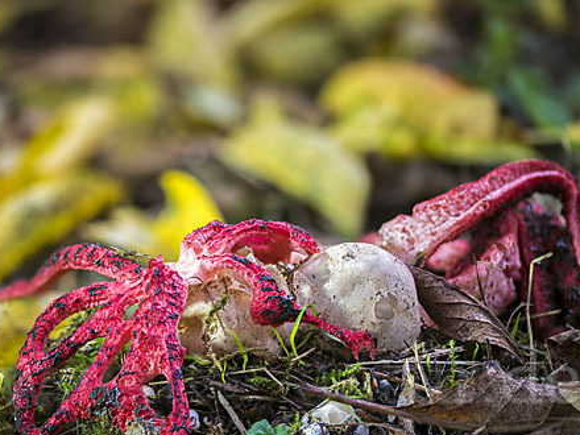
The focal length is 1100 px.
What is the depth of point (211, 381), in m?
0.34
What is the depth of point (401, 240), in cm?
35.9
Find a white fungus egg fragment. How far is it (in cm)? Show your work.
Position in the image: (361, 293)
Opposite edges: (305, 262), (421, 324)
Apparent span = √((421 − 305)² + (324 − 262)²) = 132 px
Actual span ≈ 4.0 cm
Distance = focal length × actual span / apparent span = 1100 × 4.0 / 132 = 33.3 cm
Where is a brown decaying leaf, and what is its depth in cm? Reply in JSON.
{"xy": [481, 404], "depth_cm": 31.9}
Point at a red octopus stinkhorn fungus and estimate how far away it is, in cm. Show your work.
Position in the image: (150, 323)
Opposite edges: (16, 386), (317, 244)
Apparent span = √((317 − 16)² + (386 − 244)²) = 333 px
Actual span ≈ 10.0 cm
Distance = focal length × actual span / apparent span = 1100 × 10.0 / 333 = 33.0 cm
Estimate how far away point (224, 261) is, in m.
0.33
